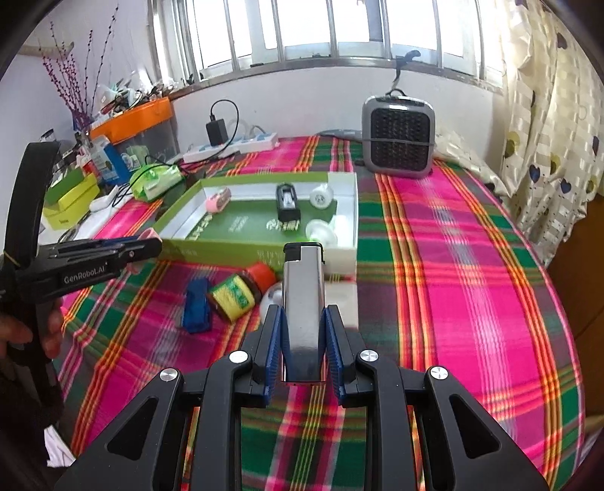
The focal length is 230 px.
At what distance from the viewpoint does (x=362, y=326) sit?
16.9cm

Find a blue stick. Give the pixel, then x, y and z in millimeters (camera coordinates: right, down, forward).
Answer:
(196, 306), at (-89, 46, 182)

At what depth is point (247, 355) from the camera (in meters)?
0.078

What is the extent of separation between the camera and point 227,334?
0.577ft

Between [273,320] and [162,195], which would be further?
[162,195]

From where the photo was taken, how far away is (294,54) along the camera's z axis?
1.508ft

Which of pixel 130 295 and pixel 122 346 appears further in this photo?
pixel 130 295

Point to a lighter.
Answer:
[304, 298]

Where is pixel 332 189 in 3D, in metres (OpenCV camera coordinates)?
(0.043, -0.086, 0.303)

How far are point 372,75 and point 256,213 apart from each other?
0.474 m

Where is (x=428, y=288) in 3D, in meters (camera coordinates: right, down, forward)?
(0.115, 0.032, 0.184)

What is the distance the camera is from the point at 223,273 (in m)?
0.226

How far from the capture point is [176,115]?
1.924ft

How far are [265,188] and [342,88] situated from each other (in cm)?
39.1

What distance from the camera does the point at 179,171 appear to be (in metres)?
0.408

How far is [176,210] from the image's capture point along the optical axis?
28.7 cm

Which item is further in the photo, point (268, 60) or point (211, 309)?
point (268, 60)

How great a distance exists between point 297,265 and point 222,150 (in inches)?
19.68

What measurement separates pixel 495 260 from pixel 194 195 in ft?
1.357
